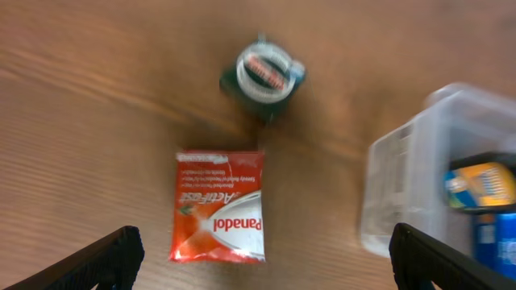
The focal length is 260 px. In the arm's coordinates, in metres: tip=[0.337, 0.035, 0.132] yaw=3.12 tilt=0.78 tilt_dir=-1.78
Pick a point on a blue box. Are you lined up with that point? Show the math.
Blue box: pixel (495, 225)
Where the gripper would land if it went straight down: (232, 232)
Offset right in the image ~ 0.236 m
Offset up in the image ~ 0.007 m
Image right, in the arm's axes = (cos(yaw), sin(yaw)) = (cos(3.12), sin(3.12)) = (-1.000, 0.022)
Image up, in the arm's axes = (-sin(yaw), cos(yaw)) = (-0.022, -1.000)
Move = offset right * image right + offset up * image up = 0.236 * (-1.000, 0.022) + 0.007 * (-0.022, -1.000) = (-0.236, -0.002) m
Goal = tip + move = (0.337, 0.035) + (-0.236, -0.002) = (0.101, 0.033) m
Distance to move = sqrt((-0.236)**2 + (-0.002)**2) = 0.236 m
Lined up (within 0.02 m)? 0.236 >= 0.02, so no
